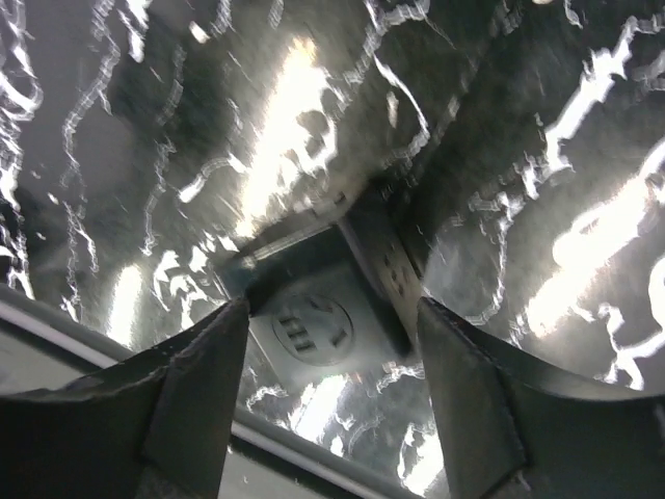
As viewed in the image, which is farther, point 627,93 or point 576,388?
point 627,93

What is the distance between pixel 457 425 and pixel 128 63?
0.204 meters

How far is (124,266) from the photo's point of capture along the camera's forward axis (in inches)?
9.37

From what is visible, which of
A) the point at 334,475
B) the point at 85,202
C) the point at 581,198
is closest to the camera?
the point at 581,198

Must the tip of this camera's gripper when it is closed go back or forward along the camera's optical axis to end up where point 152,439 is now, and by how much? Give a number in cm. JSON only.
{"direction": "back", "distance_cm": 7.6}

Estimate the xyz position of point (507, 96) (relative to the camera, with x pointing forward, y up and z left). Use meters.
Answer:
(0.158, 0.062, -0.067)

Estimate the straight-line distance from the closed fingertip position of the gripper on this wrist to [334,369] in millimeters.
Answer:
25

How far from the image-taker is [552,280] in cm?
18.1

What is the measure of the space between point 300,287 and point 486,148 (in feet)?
0.314

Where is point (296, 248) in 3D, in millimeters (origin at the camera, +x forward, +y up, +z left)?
(139, 2, 14)

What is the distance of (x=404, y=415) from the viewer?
23.2 cm

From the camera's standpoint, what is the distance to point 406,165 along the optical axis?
177 mm

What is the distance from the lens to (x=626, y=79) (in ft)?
0.481

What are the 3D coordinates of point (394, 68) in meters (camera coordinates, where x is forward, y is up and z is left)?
(0.164, 0.075, -0.023)

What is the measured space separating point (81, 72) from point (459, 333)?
0.212 meters

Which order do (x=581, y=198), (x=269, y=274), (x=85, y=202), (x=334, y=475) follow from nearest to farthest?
1. (x=269, y=274)
2. (x=581, y=198)
3. (x=85, y=202)
4. (x=334, y=475)

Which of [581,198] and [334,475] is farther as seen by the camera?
[334,475]

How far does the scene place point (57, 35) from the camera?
7.57 inches

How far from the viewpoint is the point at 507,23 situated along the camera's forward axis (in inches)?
5.85

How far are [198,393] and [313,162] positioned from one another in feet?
0.391

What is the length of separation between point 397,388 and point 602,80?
17.1 cm

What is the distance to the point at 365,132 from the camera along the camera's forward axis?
0.578ft

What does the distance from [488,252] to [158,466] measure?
0.154 meters

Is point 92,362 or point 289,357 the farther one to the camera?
point 92,362

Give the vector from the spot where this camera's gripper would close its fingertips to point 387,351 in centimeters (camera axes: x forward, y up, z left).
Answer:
(-0.4, -1.6, -2.0)

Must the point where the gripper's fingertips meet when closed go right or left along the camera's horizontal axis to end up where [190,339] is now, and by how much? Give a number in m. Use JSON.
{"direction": "left", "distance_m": 0.035}

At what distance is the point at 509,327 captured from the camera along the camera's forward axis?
0.195 m
